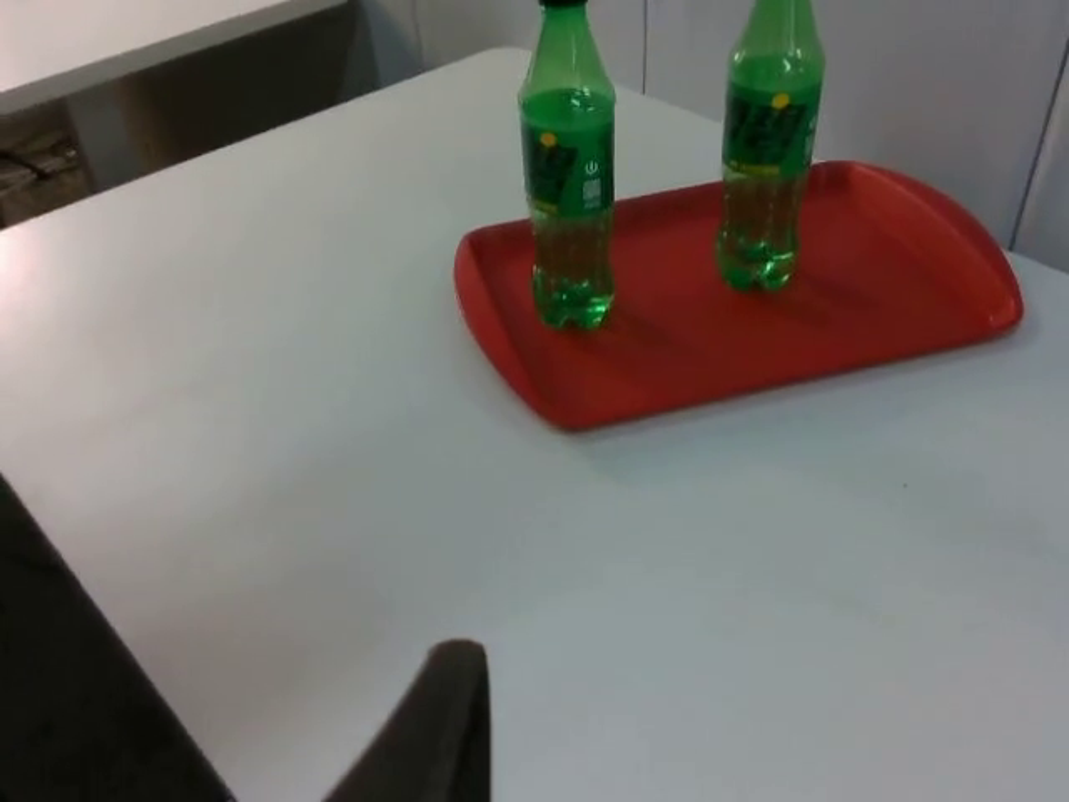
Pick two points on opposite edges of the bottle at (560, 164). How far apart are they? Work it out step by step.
Actual span ≈ 5.5 cm
Edges: (525, 164), (612, 164)
Apparent span = 612 - 525 = 87 px
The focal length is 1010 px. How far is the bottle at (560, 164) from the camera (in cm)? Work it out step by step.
Distance from the camera = focal length * actual span / apparent span = 1010 * 5.5 / 87 = 63.9 cm
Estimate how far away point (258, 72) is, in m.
1.63
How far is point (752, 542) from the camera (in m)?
0.56
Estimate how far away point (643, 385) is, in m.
0.67
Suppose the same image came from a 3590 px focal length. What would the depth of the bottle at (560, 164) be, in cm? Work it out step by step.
Distance from the camera = focal length * actual span / apparent span = 3590 * 5.5 / 87 = 227.0 cm
